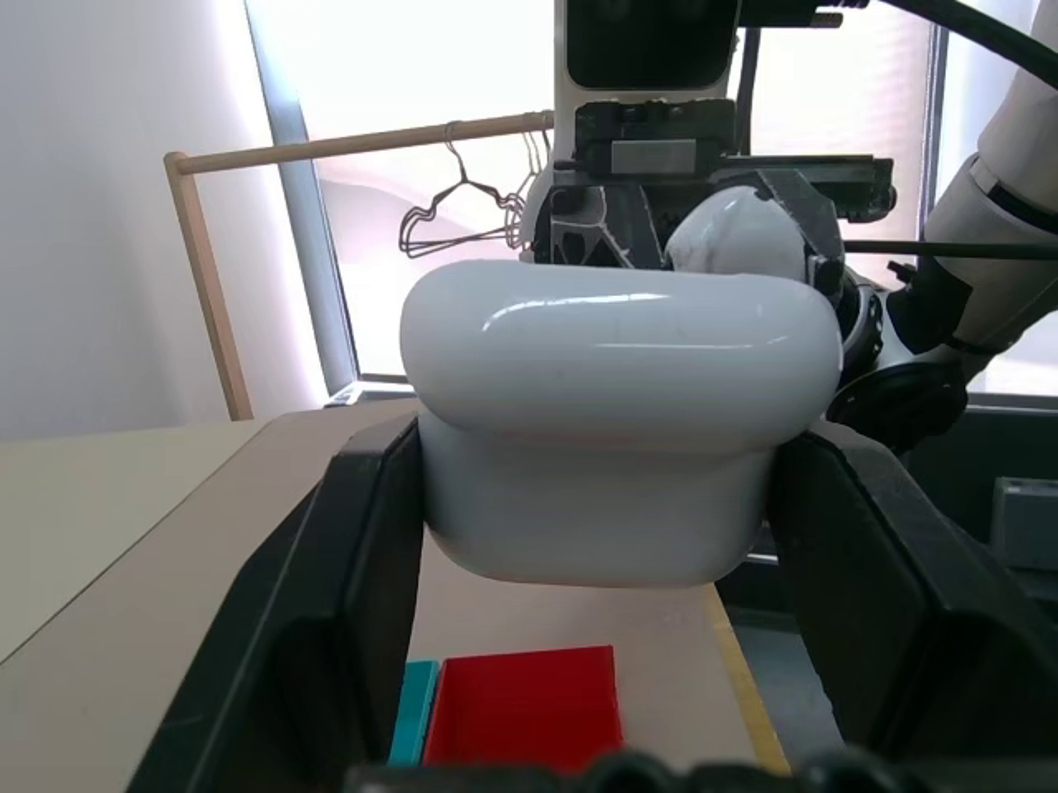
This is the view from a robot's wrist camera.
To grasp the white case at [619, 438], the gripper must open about 50mm.
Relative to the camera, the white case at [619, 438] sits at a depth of 79mm.
